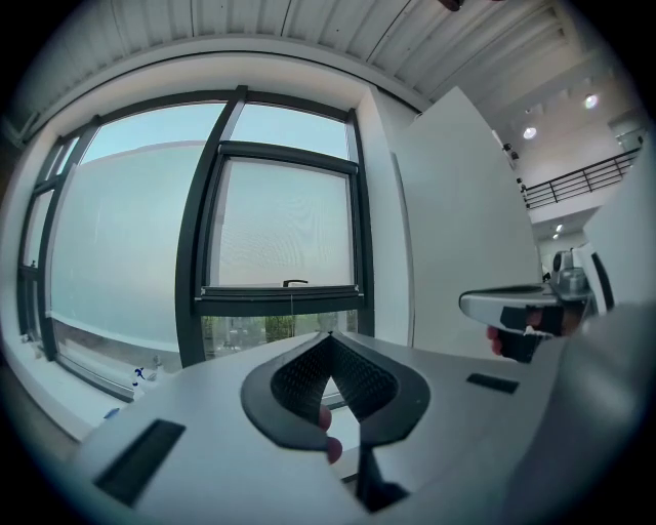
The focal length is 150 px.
### Of the surface at (443, 152) and the surface at (343, 296), which is a longer way from the camera?
Comparing how far the surface at (443, 152) and the surface at (343, 296) are from the camera, the farther is the surface at (343, 296).

### How far away from the viewer does the surface at (445, 345) sit (inches)? Round it.
The range from the camera to the surface at (445, 345) is 16 in.

### Is it the surface at (364, 199) or the surface at (409, 314) that's farther from the camera?
Depth comparison of the surface at (364, 199) and the surface at (409, 314): the farther is the surface at (364, 199).

### the depth at the surface at (308, 254) (inches)? Round it.
Along the camera's viewing axis, the surface at (308, 254) is 33 in out.

### does the surface at (306, 196) sit further than 80 in away from the lens
no

